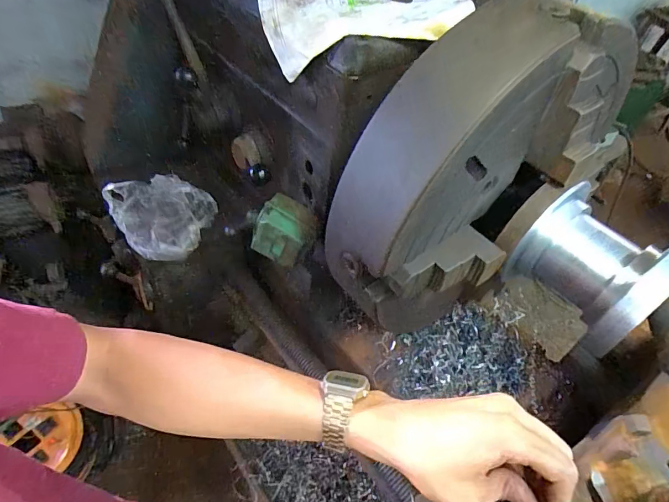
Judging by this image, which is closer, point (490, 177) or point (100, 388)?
point (100, 388)

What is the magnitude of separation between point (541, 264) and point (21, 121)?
1605 mm

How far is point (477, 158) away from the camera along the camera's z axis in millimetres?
454

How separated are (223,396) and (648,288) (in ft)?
1.454

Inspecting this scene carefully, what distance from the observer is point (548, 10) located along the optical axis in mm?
461

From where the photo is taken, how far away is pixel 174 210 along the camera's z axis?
2.952ft

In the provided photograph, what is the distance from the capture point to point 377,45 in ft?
1.718

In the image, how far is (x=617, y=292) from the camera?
19.32 inches

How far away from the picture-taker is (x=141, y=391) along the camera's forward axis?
33.5 centimetres

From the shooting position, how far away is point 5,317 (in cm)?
28.3

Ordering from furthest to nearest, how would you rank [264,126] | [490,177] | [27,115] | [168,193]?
[27,115] > [168,193] > [264,126] > [490,177]

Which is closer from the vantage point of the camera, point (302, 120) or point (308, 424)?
point (308, 424)

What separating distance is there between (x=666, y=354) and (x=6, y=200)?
127.2cm

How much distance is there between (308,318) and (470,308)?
0.341 metres

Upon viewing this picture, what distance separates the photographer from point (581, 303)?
1.745ft

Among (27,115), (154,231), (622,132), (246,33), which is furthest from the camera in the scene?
(622,132)

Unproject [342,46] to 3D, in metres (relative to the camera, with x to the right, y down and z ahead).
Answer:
(0.010, -0.255, 0.529)

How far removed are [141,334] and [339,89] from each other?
1.309 feet

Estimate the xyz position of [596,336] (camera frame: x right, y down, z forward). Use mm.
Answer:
(300, 99, 487)

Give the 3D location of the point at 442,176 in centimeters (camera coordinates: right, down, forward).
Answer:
(10.9, -7.6, 42.9)

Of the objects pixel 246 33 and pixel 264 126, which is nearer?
pixel 246 33

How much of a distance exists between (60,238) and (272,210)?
2.247 ft

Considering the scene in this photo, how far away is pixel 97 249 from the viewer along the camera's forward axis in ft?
3.492
